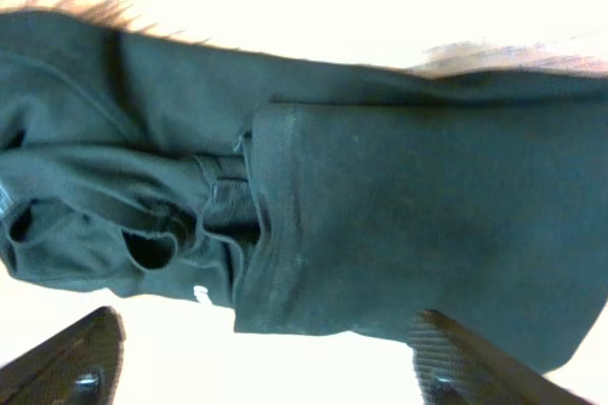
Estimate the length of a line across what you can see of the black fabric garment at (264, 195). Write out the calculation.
True size ≈ 16.3 cm
Edges: (249, 331), (281, 59)
Apparent size = √((281 − 249)² + (331 − 59)²) = 274 px
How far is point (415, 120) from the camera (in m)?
0.195
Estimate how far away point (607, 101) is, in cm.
17.5
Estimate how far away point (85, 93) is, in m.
0.213
